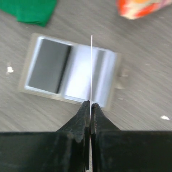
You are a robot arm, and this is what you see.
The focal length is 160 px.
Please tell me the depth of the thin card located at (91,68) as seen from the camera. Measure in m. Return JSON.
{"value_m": 0.255}
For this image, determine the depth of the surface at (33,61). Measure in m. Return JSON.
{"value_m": 0.265}
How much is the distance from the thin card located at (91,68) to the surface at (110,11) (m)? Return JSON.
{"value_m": 0.119}
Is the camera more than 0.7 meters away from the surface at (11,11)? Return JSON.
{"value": false}
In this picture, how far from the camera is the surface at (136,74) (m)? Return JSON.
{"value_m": 0.269}
